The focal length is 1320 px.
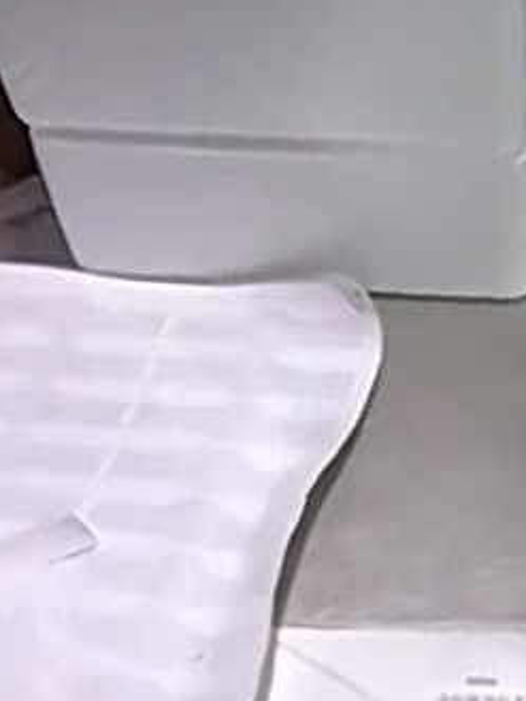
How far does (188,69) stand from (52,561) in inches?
11.46

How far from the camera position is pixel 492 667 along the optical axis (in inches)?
25.25

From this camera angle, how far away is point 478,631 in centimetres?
65.7

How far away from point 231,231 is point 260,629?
0.947 ft

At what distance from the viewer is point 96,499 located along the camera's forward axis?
0.758m

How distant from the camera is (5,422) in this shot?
2.656 feet

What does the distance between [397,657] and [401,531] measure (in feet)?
0.239

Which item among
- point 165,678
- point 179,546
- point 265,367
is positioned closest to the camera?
point 165,678

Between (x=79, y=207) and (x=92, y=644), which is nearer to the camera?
(x=92, y=644)

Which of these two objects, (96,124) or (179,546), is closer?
(179,546)

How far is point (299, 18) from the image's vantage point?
2.431 feet

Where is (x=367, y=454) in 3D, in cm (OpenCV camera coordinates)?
(5.9, 5.9, 74.0)

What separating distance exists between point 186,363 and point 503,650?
28.3 centimetres

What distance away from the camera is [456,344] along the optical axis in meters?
0.784

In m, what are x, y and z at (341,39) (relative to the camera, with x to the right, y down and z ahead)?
(0.045, -0.176, 0.744)

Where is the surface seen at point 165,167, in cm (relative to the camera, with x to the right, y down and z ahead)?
(-6.0, -11.3, 82.4)

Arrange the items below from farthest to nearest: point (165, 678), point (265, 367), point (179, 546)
point (265, 367) → point (179, 546) → point (165, 678)

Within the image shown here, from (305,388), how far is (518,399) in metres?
0.126

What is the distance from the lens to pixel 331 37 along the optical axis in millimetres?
746

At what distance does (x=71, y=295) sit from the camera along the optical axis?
886 mm

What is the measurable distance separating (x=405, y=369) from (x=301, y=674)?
0.204 metres

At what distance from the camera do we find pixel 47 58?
0.767 metres

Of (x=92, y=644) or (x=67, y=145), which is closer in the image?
(x=92, y=644)
